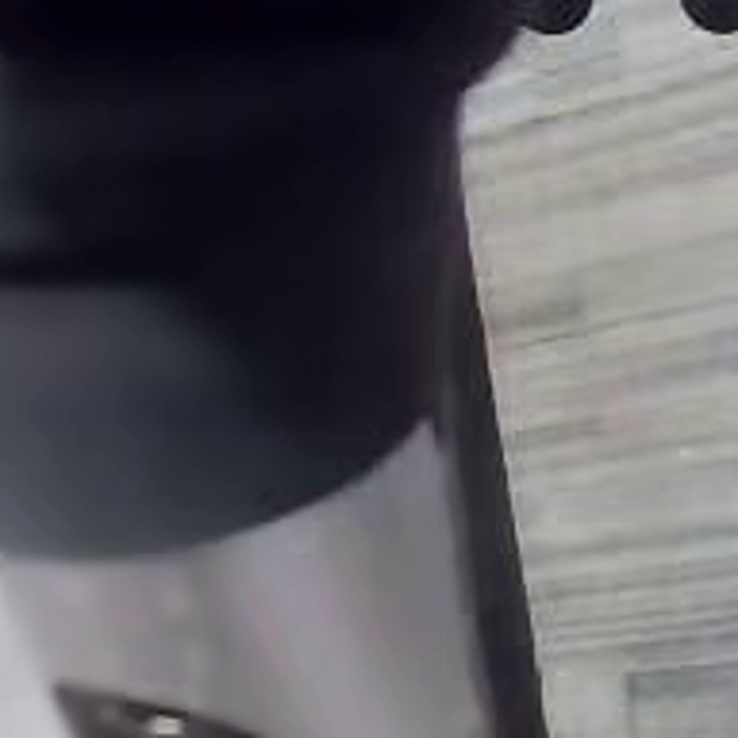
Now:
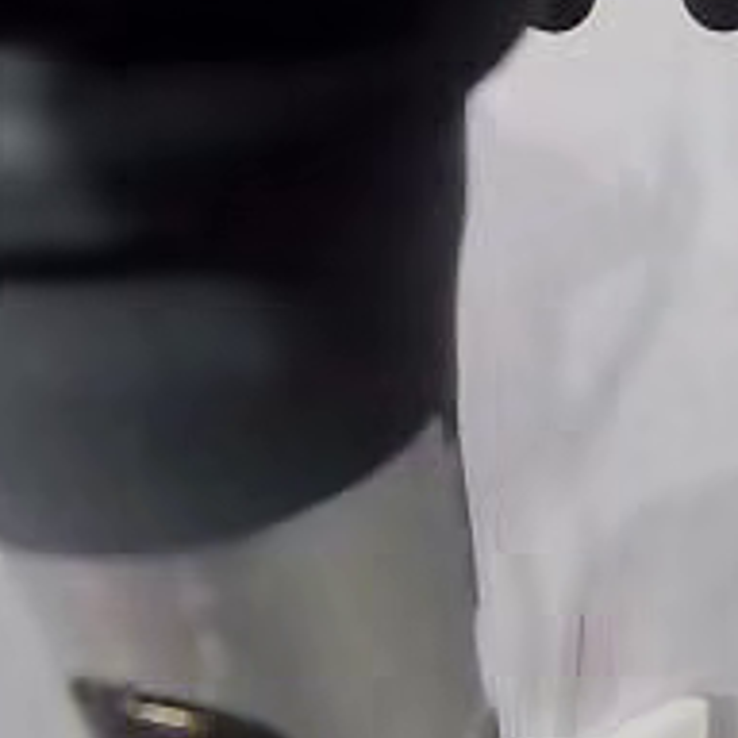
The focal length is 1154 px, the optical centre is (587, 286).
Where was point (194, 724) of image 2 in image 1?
on the gripper
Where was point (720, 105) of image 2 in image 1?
hidden
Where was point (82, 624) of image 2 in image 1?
on the gripper
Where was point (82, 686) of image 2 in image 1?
on the gripper
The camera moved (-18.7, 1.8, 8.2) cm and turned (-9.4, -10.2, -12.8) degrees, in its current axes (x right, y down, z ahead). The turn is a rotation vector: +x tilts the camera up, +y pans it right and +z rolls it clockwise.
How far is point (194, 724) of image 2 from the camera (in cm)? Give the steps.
Match in image 1: it moves with the camera, so can't triangulate
Estimated depth ~ 6.8 cm
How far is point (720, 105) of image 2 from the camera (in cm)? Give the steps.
Match in image 1: hidden, so can't triangulate
Estimated depth ~ 38.1 cm
